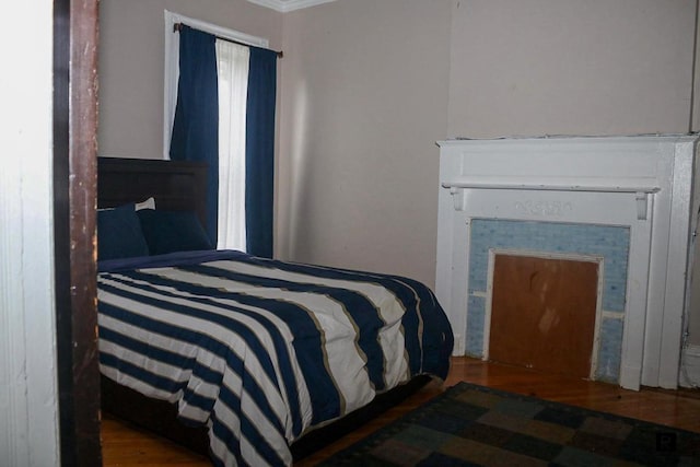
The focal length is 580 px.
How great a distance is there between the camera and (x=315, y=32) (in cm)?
482

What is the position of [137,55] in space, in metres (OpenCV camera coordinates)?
(-1.49, -1.25, 4.05)

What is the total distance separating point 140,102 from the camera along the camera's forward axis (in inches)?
161

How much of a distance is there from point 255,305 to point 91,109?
186 cm

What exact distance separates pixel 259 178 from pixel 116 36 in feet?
4.91

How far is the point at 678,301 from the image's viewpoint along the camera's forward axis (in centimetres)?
330

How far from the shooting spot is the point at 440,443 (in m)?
2.54

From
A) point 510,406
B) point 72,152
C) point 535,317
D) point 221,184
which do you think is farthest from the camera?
point 221,184

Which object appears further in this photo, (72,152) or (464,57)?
(464,57)

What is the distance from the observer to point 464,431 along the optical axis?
2.68 metres

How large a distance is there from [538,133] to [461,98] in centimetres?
60

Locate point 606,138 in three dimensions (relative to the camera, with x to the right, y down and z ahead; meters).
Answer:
(1.52, -0.56, 3.43)

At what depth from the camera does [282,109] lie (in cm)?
506

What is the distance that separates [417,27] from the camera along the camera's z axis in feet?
13.9

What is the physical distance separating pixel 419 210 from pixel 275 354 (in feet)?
7.80

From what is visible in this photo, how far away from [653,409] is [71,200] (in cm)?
327

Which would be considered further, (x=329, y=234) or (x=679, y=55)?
(x=329, y=234)

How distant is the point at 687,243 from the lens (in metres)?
3.27

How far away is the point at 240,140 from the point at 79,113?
4.22 meters

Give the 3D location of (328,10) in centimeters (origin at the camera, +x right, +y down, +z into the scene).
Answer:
(-17, -182, 473)

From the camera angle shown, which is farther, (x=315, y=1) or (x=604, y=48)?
(x=315, y=1)

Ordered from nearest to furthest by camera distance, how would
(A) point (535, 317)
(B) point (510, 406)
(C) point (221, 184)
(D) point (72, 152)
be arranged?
1. (D) point (72, 152)
2. (B) point (510, 406)
3. (A) point (535, 317)
4. (C) point (221, 184)

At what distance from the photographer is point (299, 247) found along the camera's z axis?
5.03 metres
